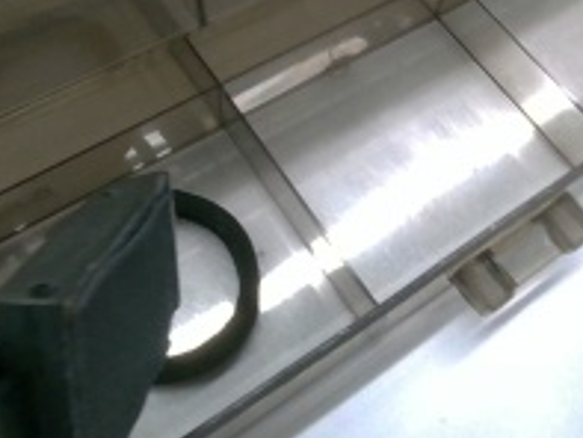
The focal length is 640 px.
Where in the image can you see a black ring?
[217,294]

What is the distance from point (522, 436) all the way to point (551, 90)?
0.10 m

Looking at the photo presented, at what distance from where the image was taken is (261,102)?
171mm

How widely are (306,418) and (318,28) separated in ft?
0.34

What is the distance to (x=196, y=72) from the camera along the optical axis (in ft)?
0.52

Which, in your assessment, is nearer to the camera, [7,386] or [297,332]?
[7,386]

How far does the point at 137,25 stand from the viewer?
12.6 centimetres

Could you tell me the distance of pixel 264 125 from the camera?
0.17 meters

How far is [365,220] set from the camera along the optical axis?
16.1cm

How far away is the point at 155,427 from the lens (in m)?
0.14

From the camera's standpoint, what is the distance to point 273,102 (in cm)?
17.4

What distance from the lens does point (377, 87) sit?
0.582ft

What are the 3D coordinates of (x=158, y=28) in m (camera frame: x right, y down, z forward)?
(-0.027, -0.039, 0.129)

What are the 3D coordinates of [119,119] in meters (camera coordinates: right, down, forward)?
(-0.044, -0.026, 0.166)

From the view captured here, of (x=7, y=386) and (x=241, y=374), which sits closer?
(x=7, y=386)

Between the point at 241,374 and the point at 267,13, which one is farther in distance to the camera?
the point at 267,13

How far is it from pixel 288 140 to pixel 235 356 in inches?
2.27

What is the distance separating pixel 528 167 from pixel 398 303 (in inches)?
2.76
